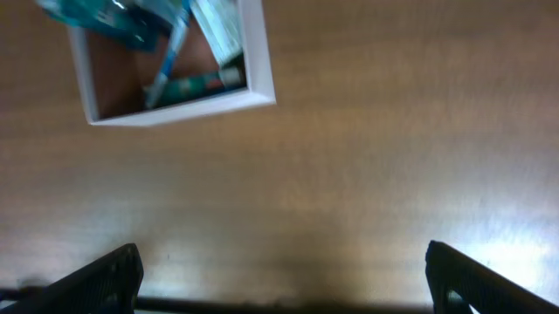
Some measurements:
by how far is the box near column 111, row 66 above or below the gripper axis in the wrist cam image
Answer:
2.8cm up
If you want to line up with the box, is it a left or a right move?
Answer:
left
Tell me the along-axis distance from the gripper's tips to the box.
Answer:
around 28.8cm
